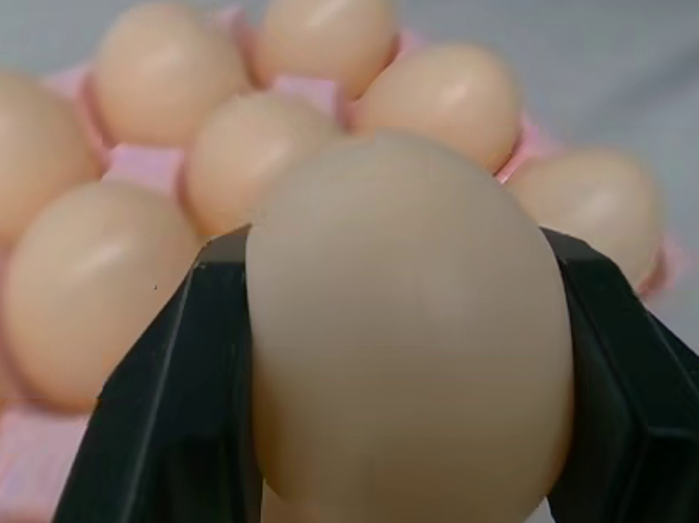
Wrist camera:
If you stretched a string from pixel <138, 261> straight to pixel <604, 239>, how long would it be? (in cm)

9.0 centimetres

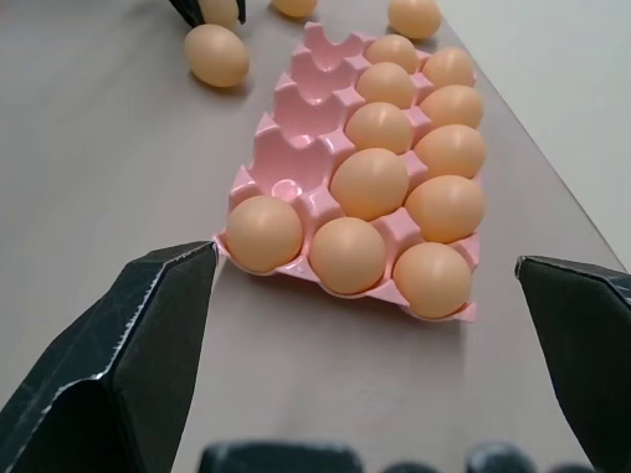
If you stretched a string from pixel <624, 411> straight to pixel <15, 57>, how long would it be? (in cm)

37.9 centimetres

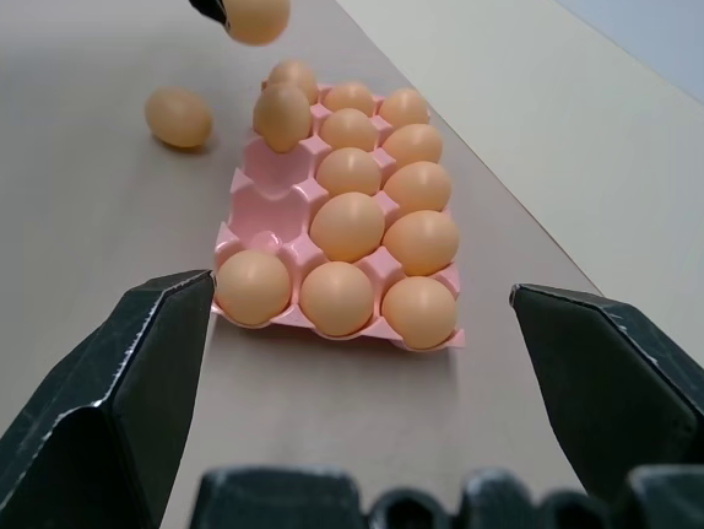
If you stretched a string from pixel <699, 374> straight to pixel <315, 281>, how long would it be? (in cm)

18.2 centimetres

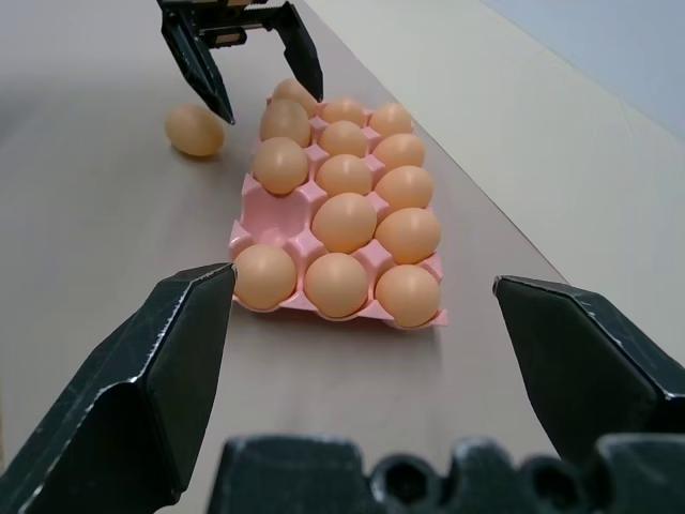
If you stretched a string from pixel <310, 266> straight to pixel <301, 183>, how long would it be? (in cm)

7.7 centimetres

